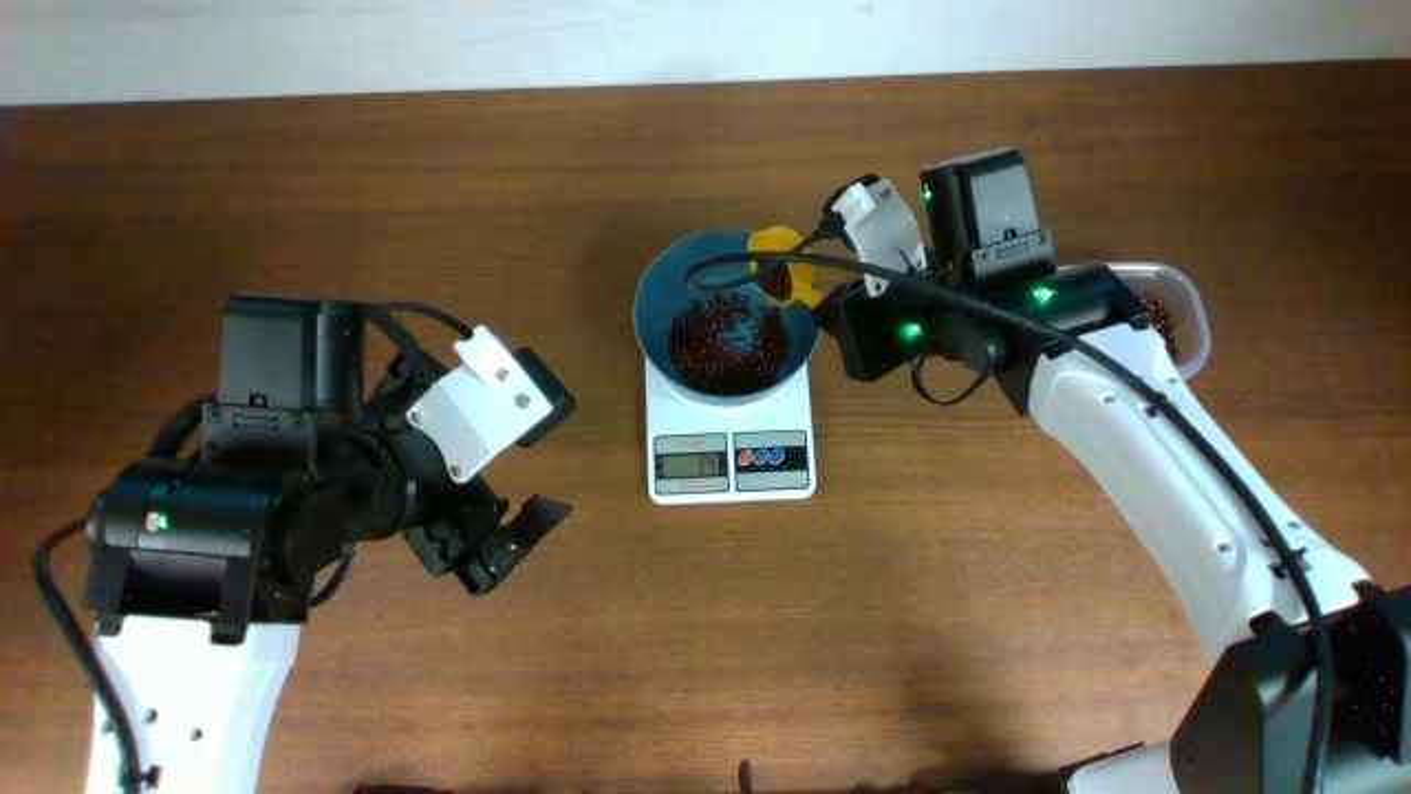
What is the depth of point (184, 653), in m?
0.388
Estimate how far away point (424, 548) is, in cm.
57.1
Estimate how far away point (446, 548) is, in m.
0.564
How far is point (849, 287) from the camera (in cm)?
71.7
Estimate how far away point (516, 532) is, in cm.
57.4
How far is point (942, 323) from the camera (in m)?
0.649
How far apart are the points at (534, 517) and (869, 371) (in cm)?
26.5
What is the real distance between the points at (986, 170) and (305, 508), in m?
0.411
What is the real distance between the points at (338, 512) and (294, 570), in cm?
4.5
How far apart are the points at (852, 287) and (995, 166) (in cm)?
15.5
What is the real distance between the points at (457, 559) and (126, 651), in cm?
19.5
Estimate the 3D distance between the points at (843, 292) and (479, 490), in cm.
30.9
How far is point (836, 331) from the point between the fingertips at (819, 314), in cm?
2.9
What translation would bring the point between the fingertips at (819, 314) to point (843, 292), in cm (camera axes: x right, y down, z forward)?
0.9, -1.0, -7.7
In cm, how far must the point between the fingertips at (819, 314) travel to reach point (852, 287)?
8.7
